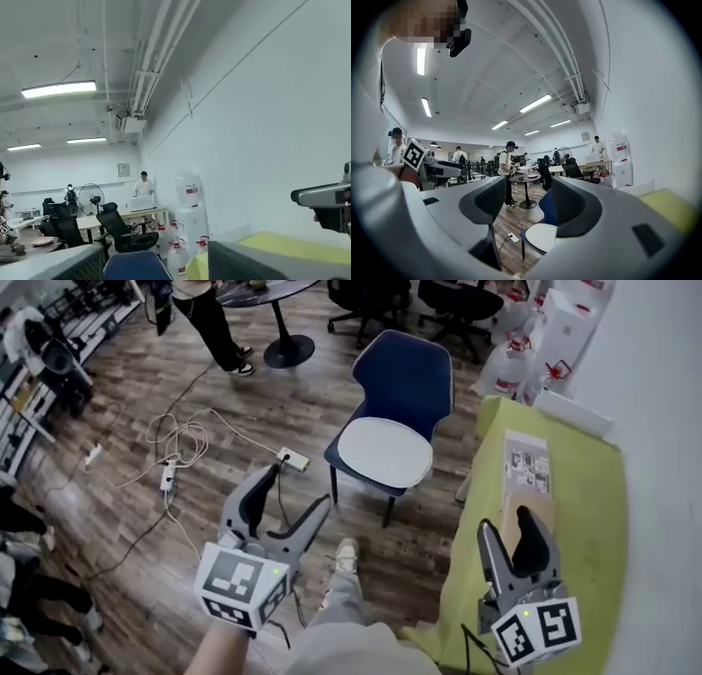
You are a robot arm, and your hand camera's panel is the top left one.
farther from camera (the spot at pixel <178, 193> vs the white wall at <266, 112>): the spot at pixel <178, 193>
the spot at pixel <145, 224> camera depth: 7.1 feet
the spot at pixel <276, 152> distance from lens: 3.3 feet
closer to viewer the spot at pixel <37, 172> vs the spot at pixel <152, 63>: the spot at pixel <152, 63>
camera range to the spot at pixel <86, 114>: 13.9 feet
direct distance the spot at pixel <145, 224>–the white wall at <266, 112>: 7.5 feet
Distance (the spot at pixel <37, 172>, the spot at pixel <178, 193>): 20.5 feet
